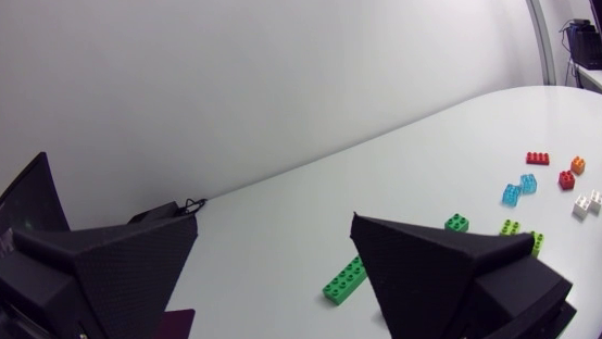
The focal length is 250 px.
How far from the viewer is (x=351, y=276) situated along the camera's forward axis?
33.8cm

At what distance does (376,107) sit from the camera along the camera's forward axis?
81.2 centimetres

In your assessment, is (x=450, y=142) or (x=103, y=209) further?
(x=103, y=209)

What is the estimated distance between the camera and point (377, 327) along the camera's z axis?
0.856 feet

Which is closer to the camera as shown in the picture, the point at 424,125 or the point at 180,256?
the point at 180,256

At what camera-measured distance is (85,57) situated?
0.610m

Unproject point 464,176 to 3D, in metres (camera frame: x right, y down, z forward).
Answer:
(0.357, 0.020, 0.451)

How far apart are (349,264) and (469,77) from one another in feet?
3.012

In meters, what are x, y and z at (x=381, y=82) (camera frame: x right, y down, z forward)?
(0.284, -0.294, 0.780)

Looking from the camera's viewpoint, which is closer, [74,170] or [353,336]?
[353,336]

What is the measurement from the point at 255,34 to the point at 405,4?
1.787ft

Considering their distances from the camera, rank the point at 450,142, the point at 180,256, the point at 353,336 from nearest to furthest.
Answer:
the point at 180,256 < the point at 353,336 < the point at 450,142

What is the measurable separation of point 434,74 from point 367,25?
31.2 centimetres

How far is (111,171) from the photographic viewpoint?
31.72 inches

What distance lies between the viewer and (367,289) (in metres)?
0.326

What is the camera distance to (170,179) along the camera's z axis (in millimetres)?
848

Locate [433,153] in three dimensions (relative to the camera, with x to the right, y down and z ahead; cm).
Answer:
(35.3, -3.7, 59.0)

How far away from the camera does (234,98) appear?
75.8 cm

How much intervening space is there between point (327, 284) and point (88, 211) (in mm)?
1203

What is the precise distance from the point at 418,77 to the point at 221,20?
2.330 ft

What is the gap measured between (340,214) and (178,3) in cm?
80.9

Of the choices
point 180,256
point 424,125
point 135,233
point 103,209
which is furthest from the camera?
point 103,209

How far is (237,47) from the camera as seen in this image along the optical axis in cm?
69.4
